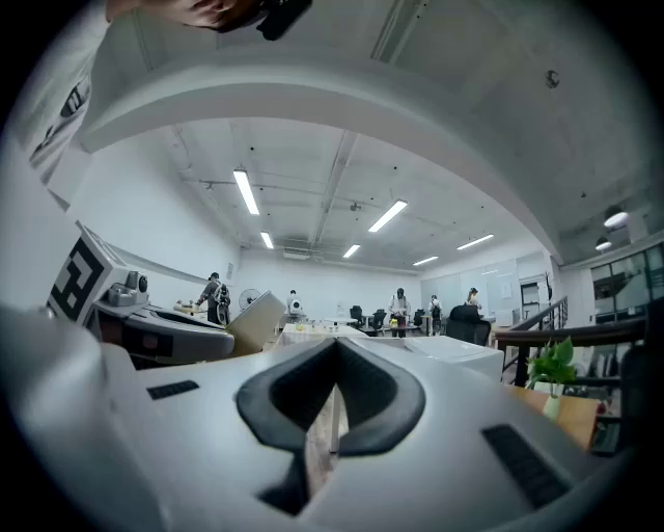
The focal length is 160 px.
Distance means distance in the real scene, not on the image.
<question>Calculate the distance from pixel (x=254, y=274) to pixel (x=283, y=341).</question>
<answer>Roughly 437.7 centimetres</answer>
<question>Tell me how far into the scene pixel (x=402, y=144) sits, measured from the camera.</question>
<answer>Roughly 85.2 centimetres</answer>
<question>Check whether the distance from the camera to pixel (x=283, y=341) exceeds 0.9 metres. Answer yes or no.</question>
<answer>Yes</answer>
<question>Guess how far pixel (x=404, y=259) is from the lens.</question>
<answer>Roughly 656.5 centimetres</answer>
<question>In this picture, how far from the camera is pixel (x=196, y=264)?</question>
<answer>Roughly 333.3 centimetres</answer>
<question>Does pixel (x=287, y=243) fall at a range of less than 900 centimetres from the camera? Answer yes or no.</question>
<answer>Yes</answer>
